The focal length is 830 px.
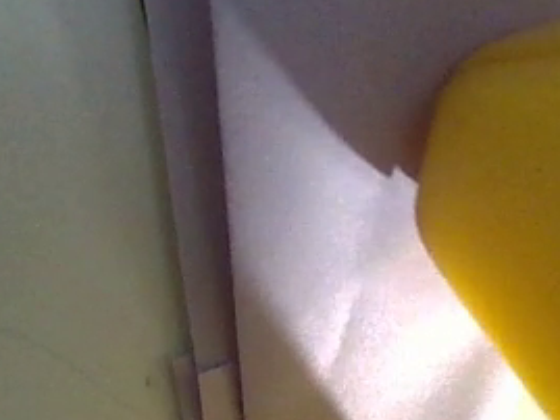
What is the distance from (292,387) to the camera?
0.08 metres

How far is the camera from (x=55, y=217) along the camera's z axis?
0.07m

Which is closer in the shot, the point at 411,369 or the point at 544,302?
the point at 544,302

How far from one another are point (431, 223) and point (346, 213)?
11 mm

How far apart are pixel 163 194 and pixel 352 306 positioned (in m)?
0.02

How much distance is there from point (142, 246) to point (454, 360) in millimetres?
38

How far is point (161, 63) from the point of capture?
6.7cm

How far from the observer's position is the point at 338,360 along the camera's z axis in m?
0.08

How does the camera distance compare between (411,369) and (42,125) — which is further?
(411,369)

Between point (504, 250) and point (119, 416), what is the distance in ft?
0.12

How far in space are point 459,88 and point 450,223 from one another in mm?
11

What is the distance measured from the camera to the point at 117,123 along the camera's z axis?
6.6 centimetres

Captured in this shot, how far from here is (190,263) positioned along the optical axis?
0.07m

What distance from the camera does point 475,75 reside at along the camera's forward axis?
0.210 feet

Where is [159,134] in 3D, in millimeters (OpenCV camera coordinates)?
(-9, -6, 68)

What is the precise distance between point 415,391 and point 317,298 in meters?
0.02

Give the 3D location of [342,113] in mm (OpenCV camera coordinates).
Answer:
(6, -9, 74)

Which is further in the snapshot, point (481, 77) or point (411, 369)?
point (411, 369)

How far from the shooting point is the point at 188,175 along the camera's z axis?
0.229 ft

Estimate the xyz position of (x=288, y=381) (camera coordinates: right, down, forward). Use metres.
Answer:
(0.001, 0.016, 0.077)

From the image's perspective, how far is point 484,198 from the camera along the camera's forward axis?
0.199 ft
